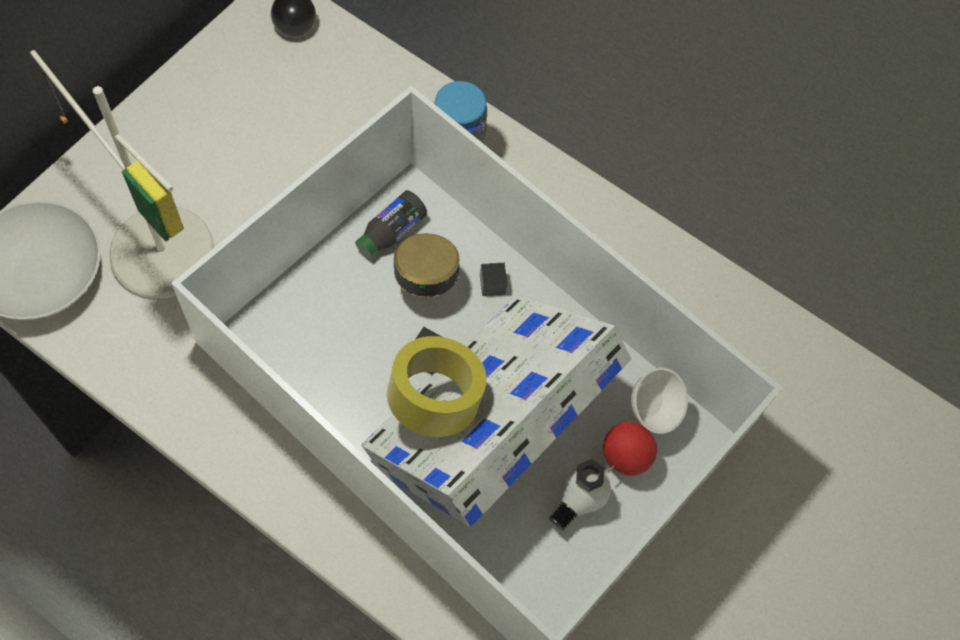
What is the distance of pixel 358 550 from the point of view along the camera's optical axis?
1.387m

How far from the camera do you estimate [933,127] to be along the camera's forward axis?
8.908 ft

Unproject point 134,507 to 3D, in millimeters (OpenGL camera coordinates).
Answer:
(-669, -363, -2218)

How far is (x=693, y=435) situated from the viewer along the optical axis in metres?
1.472

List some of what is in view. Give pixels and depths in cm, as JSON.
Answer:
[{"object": "bowl", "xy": [659, 400], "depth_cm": 145.0}, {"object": "can", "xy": [426, 265], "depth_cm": 146.2}]

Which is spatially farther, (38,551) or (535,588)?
(38,551)

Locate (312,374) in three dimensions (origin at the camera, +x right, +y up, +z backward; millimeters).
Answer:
(-216, -70, -1477)

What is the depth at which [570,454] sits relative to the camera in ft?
4.762

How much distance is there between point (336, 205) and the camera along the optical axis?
5.003 ft

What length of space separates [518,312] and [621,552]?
1.066 ft

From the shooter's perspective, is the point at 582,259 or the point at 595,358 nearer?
the point at 595,358

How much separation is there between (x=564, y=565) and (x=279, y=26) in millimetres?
869

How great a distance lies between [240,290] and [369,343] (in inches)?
7.06

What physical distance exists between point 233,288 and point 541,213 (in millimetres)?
402

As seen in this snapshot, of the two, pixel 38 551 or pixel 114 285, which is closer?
pixel 114 285

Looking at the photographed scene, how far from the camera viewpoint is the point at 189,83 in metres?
1.660

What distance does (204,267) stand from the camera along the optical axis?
135.7cm

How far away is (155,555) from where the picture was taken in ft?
7.155
